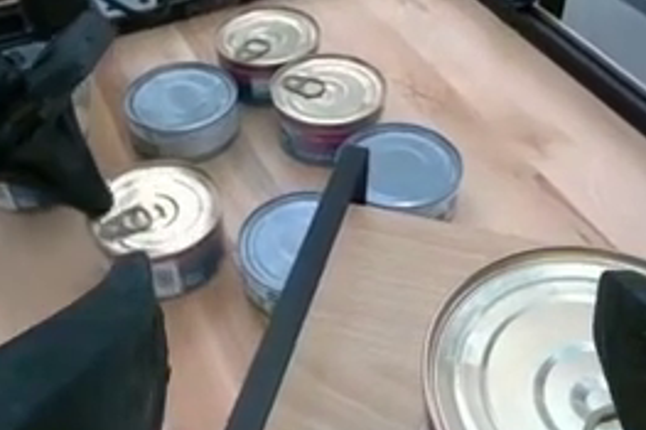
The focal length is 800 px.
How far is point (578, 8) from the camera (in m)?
2.37
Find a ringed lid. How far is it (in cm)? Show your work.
Location: (271, 35)
Endpoints: (219, 38), (318, 38)
Apparent size = 318 − 219 = 99 px
Actual size ≈ 7.9 cm
Depth = focal length × actual size ÷ apparent size = 800 × 7.9 ÷ 99 = 63.8 cm
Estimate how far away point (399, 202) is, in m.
0.51
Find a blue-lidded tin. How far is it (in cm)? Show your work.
Location: (185, 109)
Endpoints: (124, 111), (239, 111)
Apparent size = 239 − 124 = 115 px
Actual size ≈ 8.6 cm
Depth = focal length × actual size ÷ apparent size = 800 × 8.6 ÷ 115 = 59.8 cm
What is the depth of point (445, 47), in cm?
70.1
